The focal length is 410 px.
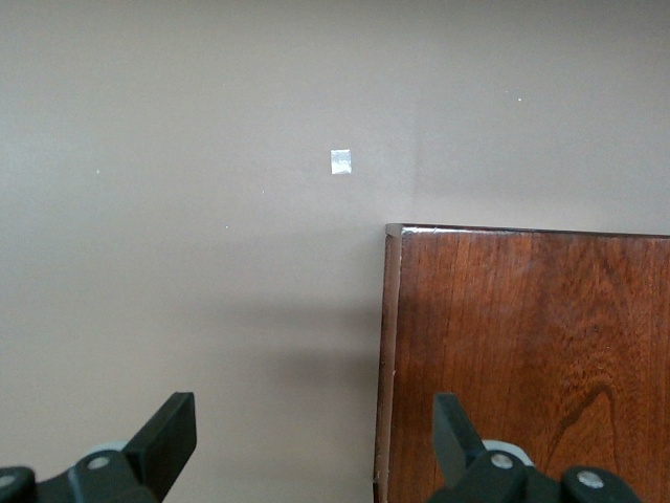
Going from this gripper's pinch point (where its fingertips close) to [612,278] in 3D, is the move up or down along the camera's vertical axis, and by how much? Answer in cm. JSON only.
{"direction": "up", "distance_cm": 4.6}

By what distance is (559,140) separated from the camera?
487mm

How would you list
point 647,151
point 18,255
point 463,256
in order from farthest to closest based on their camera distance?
point 18,255, point 647,151, point 463,256

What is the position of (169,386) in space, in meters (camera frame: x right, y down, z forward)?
(-0.224, 0.172, 0.534)

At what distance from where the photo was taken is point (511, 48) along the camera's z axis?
1.576ft

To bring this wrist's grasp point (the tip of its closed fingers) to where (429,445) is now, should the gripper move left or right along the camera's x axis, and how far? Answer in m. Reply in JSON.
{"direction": "right", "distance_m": 0.080}

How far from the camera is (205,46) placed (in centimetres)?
49.7

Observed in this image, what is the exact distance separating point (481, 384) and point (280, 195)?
322 millimetres

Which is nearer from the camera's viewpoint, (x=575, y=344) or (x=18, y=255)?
(x=575, y=344)

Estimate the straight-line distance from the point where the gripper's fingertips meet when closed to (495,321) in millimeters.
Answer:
186

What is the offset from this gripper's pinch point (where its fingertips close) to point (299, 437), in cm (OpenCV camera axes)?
(-4.0, 17.6, 36.7)

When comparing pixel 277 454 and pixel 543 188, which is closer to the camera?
pixel 543 188

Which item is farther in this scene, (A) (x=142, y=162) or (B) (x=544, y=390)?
(A) (x=142, y=162)

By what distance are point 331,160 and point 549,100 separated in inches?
10.69

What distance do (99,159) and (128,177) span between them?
4.3 cm

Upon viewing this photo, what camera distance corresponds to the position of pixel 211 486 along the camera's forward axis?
1.779ft

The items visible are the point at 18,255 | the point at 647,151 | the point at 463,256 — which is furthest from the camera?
the point at 18,255

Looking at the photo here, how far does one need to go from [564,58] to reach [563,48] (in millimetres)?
11

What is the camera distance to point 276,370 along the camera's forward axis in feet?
1.724

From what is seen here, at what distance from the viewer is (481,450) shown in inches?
4.55

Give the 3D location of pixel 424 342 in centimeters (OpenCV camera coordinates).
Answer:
(6.4, 6.4, 30.3)

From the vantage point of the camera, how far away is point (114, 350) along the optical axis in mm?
535

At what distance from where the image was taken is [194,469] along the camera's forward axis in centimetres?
54.1

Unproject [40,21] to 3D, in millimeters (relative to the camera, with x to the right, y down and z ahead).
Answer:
(-373, -294, 506)

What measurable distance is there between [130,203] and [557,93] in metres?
0.546

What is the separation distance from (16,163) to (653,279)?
70.1 centimetres

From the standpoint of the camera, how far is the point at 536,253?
0.969 feet
